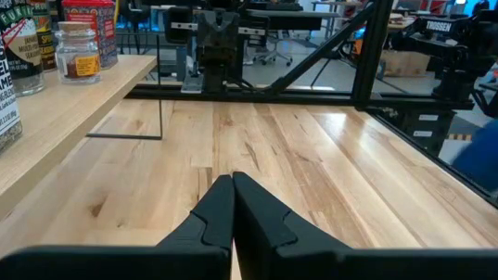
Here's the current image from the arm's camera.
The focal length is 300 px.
In the tool frame, the up-or-down offset from the tool line to the jar at (78, 56) is 3 cm up.
To line the gripper up with the jar at (78, 56), it needs to move 14 cm left.
Moving straight along its axis, the tool tip reaches the level of the jar at (78, 56) after 22 cm.
